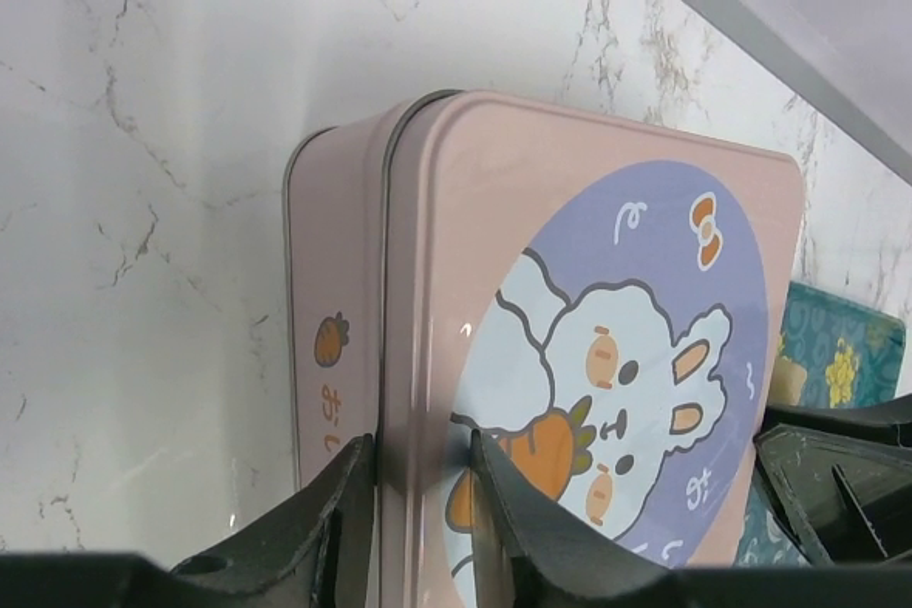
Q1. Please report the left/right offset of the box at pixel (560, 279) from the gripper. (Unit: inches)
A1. right 1.4

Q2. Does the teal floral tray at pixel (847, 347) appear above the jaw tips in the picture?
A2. yes

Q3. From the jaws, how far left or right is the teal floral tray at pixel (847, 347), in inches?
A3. right 12.6

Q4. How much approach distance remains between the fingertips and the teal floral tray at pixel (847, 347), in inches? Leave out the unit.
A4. 8.8

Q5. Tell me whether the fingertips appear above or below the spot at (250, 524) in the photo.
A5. above

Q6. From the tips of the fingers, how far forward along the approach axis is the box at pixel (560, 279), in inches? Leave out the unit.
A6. 1.5

